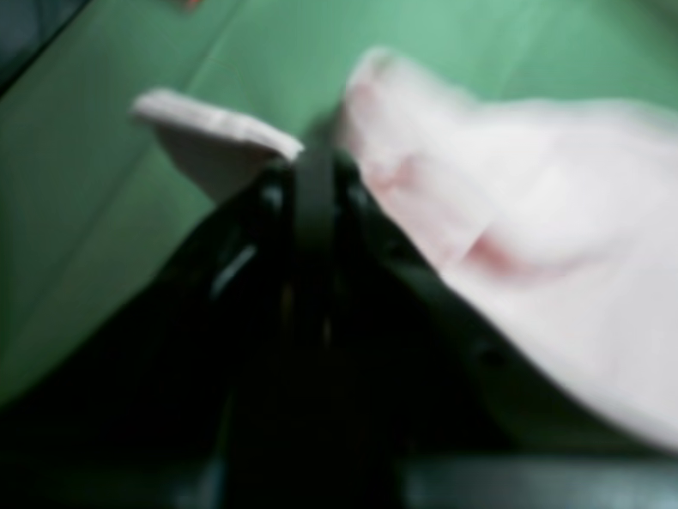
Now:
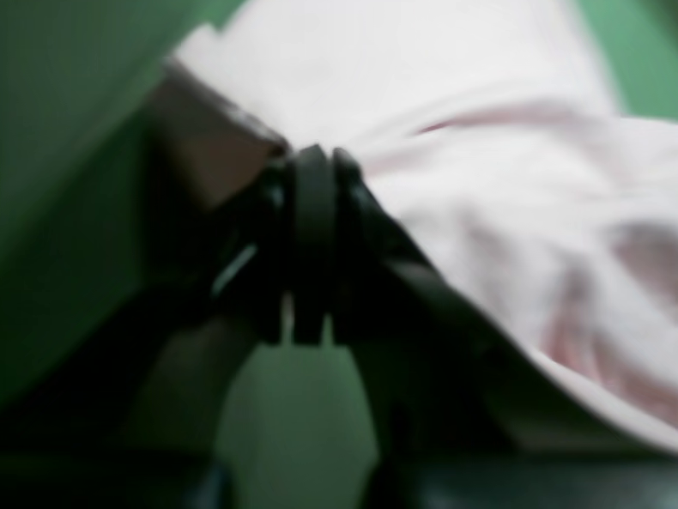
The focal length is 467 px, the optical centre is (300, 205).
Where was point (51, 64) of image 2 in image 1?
[72, 186]
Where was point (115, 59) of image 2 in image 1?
[121, 175]
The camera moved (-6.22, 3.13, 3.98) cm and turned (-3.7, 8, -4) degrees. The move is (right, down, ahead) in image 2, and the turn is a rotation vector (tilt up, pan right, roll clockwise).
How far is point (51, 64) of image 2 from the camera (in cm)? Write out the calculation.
Same point in image 1: (72, 186)
Lens distortion: small
Corrected for the turn = (72, 186) rotated by (3.7, -8, 4) degrees = (-14, 133)
Shift in y = 133 - 64 = 69 px
Pixels from centre = 133 - 205 = -72 px
Depth = (focal length * move down - pixels from centre * move ahead) / shift = (467 * 3.13 - (-72) * 3.98) / 69 = (1461.71 - (-286.56)) / 69 = 1748.27 / 69 = 25.3 cm
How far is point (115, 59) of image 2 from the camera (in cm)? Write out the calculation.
Same point in image 1: (121, 175)
Lens distortion: small
Corrected for the turn = (121, 175) rotated by (3.7, -8, 4) degrees = (44, 126)
Shift in x = 44 - 115 = -71 px
Pixels from centre = 44 - 300 = -256 px
Depth = (focal length * move right - pixels from centre * move ahead) / shift = (467 * (-6.22) - (-256) * 3.98) / (-71) = (-2904.74 - (-1018.88)) / (-71) = -1885.86 / (-71) = 26.6 cm
